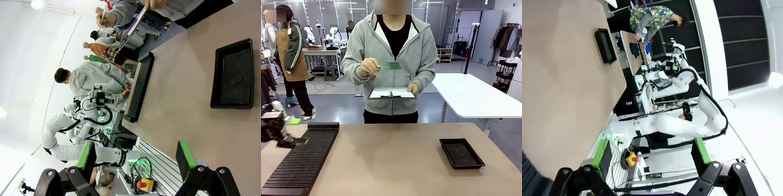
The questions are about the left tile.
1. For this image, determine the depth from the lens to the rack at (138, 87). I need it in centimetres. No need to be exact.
102 centimetres.
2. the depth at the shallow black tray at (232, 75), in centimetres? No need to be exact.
33 centimetres.
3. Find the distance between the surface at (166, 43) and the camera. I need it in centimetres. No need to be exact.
84 centimetres.
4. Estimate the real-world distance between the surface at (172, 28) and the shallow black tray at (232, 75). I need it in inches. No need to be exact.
107 inches.
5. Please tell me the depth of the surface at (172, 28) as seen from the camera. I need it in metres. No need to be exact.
2.60 metres.
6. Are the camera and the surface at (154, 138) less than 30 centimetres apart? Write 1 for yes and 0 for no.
0
